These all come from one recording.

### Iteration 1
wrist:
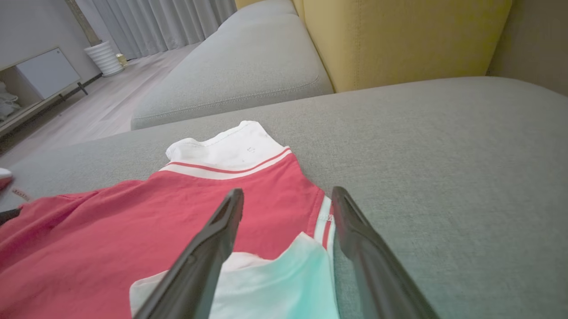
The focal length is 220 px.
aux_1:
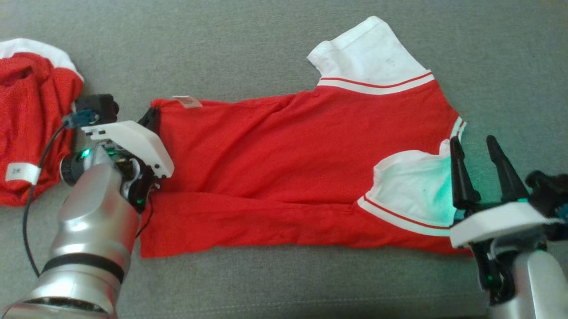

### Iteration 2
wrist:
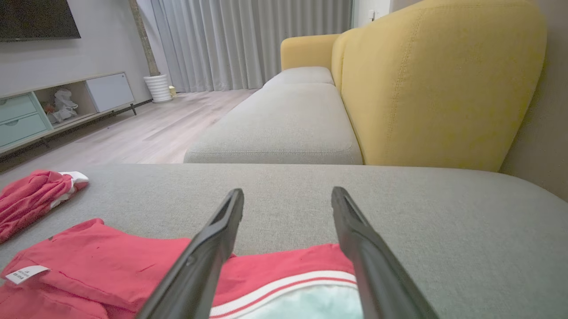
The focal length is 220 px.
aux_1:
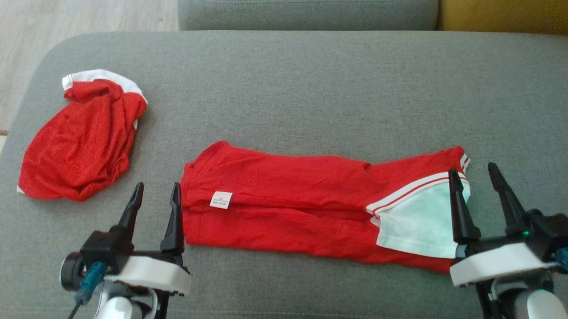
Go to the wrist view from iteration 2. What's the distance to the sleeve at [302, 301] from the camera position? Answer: Around 7.3 inches.
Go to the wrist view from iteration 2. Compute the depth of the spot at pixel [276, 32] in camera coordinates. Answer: Around 130.1 inches.
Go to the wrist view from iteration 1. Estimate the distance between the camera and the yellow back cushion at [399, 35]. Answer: Somewhere near 15.5 inches.
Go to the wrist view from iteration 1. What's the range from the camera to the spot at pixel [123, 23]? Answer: Maybe 121.8 inches.
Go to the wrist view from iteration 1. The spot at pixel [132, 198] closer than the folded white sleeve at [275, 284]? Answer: no
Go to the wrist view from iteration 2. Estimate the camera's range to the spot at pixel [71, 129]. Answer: It's about 91.7 inches away.
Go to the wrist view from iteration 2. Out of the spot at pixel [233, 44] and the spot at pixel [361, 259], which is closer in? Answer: the spot at pixel [361, 259]
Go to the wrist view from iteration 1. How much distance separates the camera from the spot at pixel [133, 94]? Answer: Close to 76.7 inches.
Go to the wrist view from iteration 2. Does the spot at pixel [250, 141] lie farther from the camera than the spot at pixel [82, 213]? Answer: yes
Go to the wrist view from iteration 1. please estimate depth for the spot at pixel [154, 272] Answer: Looks like 6.2 inches.
